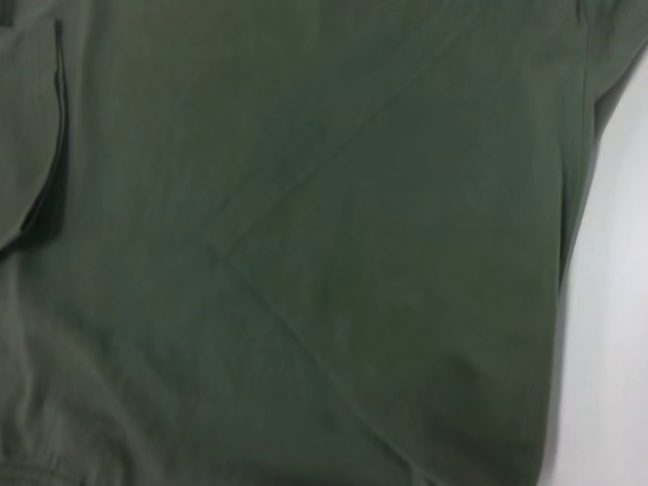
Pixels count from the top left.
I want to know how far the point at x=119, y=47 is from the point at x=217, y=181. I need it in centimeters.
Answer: The distance separating the point at x=119, y=47 and the point at x=217, y=181 is roughly 14.1 cm.
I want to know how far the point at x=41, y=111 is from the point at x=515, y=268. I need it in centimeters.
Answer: The distance separating the point at x=41, y=111 and the point at x=515, y=268 is roughly 32.8 cm.
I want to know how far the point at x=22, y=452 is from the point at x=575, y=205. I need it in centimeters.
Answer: The distance separating the point at x=22, y=452 and the point at x=575, y=205 is roughly 29.8 cm.
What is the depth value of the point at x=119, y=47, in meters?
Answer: The point at x=119, y=47 sits 0.402 m from the camera.
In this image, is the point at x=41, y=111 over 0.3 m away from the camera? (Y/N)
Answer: Y.
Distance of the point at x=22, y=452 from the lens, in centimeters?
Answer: Seen from the camera, the point at x=22, y=452 lies at a depth of 32.4 cm.
